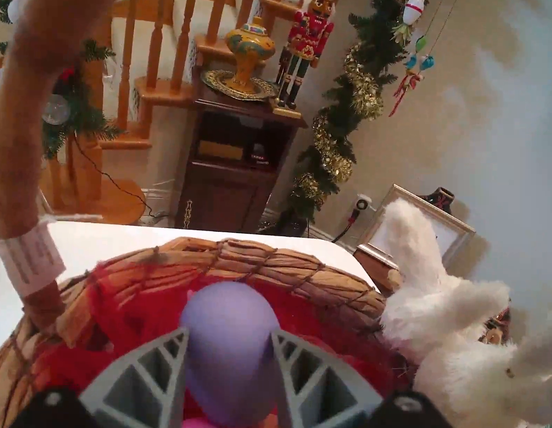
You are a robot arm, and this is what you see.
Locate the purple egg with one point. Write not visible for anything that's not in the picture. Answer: (226,364)
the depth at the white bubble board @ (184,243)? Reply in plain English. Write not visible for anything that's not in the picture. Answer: not visible
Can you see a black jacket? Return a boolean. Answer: False
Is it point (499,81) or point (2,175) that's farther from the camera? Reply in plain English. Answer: Point (499,81) is deeper.
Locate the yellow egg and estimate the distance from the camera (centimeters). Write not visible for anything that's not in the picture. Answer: not visible
